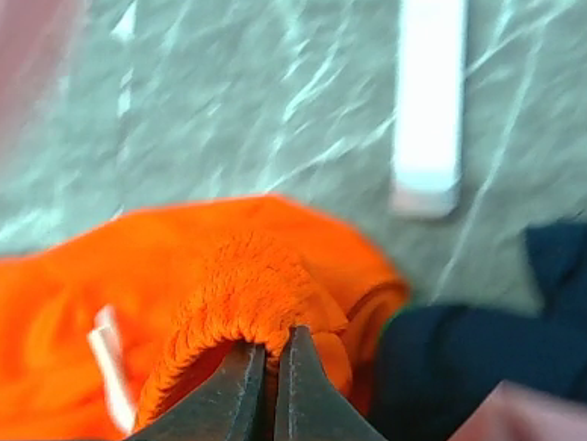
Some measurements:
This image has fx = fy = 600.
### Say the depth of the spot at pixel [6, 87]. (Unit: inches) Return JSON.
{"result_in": 13.5}

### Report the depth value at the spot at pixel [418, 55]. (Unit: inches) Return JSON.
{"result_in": 11.4}

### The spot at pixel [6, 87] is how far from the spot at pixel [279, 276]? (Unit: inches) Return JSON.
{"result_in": 10.5}

